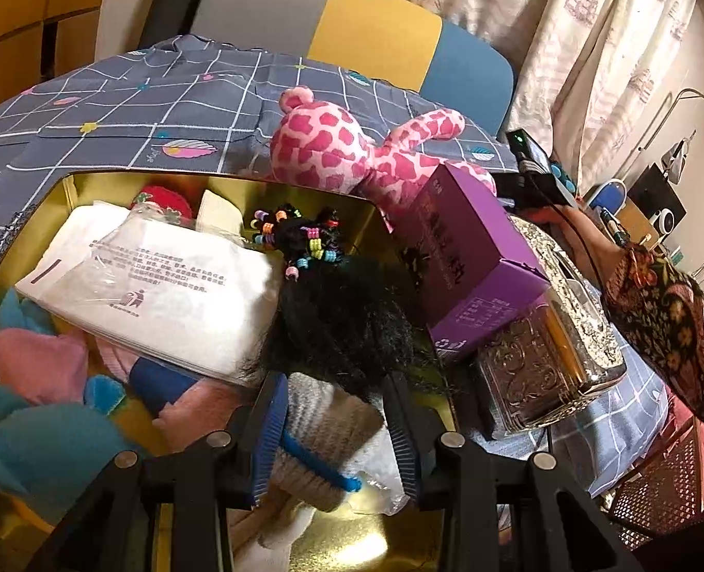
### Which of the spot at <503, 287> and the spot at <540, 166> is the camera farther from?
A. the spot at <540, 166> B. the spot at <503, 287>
A.

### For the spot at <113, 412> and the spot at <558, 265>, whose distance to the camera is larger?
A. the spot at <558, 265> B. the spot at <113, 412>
A.

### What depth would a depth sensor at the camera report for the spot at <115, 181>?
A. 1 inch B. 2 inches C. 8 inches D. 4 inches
C.

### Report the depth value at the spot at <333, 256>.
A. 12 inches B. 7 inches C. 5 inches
B.

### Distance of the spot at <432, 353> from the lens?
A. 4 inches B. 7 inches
B.

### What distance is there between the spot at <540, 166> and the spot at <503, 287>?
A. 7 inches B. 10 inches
B.

